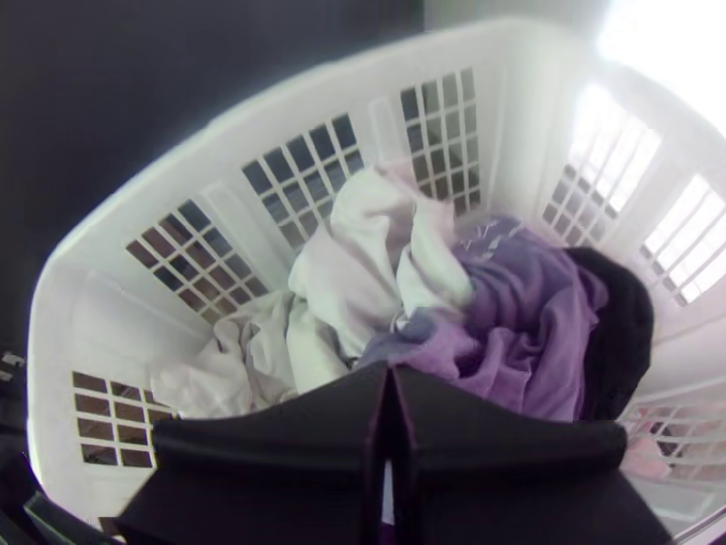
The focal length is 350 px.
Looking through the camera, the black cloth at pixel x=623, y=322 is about 24.4 centimeters away.
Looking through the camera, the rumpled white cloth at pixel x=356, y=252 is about 30.4 centimeters away.
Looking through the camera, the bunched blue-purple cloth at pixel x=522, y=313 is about 22.8 centimeters away.
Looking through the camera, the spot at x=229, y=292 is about 34.8 centimeters away.
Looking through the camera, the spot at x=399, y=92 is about 26.6 centimeters away.
